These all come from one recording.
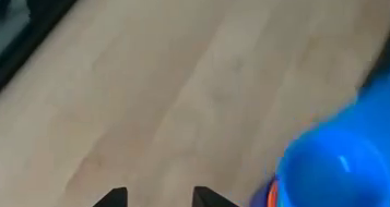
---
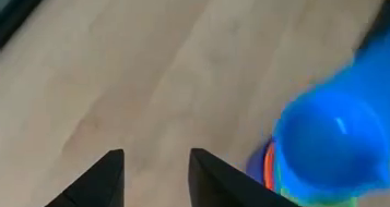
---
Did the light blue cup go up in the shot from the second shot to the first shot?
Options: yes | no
no
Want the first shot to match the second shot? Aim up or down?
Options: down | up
down
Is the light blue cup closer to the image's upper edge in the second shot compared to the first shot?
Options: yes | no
yes
